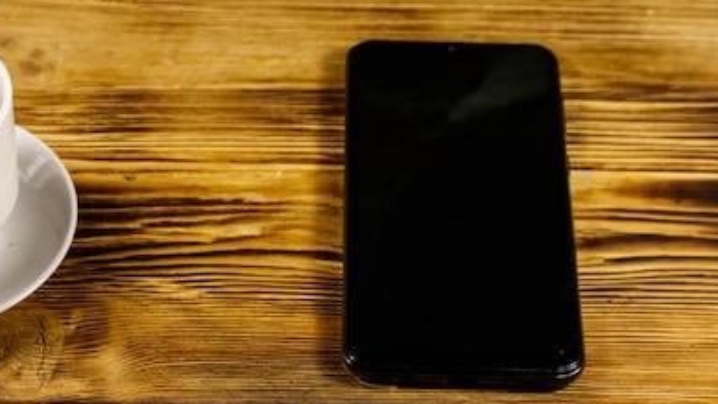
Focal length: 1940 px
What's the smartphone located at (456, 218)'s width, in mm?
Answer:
78
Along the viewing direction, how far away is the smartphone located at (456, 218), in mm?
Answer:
668
